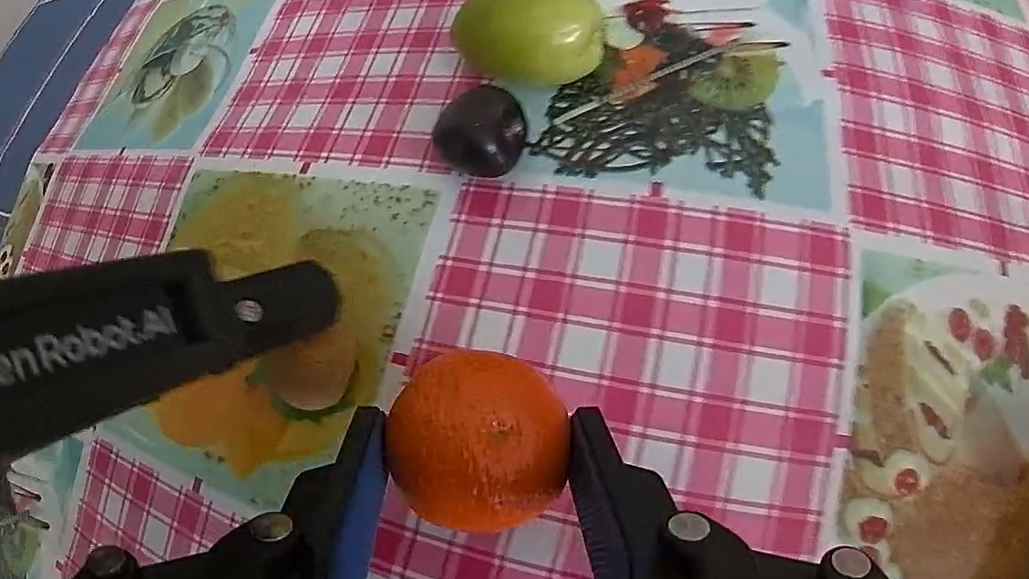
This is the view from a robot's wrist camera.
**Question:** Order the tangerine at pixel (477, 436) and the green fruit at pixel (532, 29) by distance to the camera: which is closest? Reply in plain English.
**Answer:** Between the tangerine at pixel (477, 436) and the green fruit at pixel (532, 29), the one more in the foreground is the tangerine.

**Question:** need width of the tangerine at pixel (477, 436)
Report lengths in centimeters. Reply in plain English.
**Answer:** The width across the tangerine at pixel (477, 436) works out to 3.8 cm.

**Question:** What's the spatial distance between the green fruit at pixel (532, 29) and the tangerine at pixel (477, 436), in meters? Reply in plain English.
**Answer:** Measured in 3D, the distance from the green fruit at pixel (532, 29) to the tangerine at pixel (477, 436) is 0.120 m.

